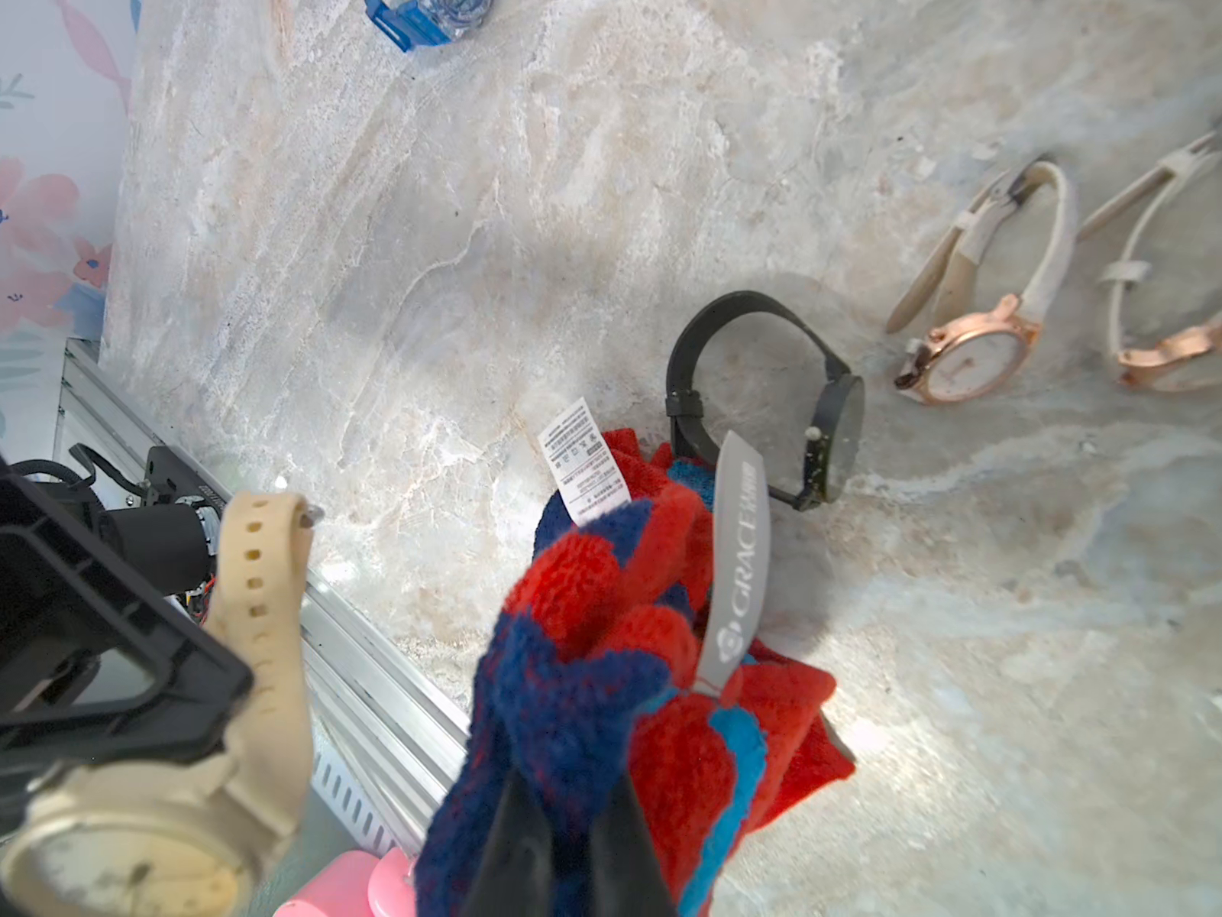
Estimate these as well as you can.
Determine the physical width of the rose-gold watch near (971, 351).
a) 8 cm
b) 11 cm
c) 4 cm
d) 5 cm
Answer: c
